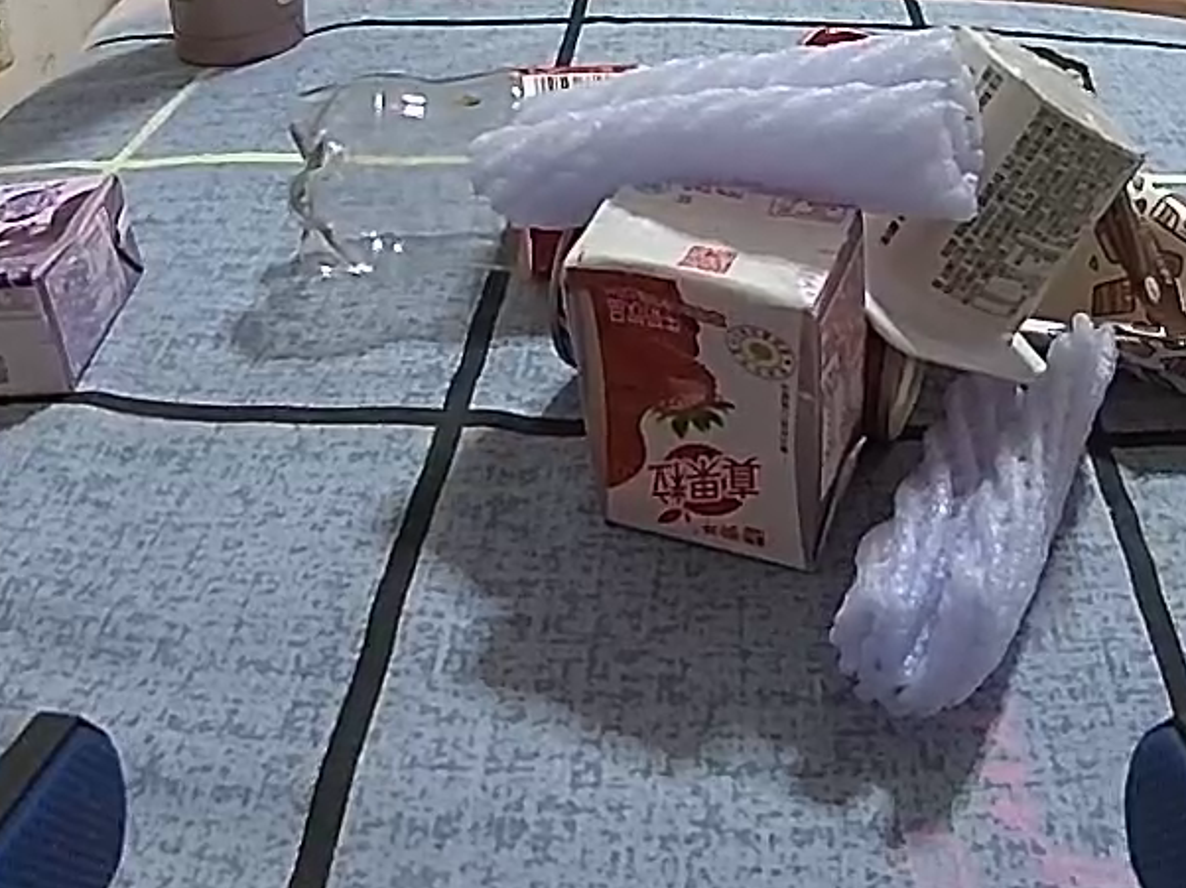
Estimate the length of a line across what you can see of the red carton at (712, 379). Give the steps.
Actual size ≈ 7.3 cm
Edge pixels: (712, 191), (712, 544)
Size in pixels = 544 − 191 = 353 px
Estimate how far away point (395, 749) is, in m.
0.21
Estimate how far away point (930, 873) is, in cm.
18.7
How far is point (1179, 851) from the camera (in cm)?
9.4
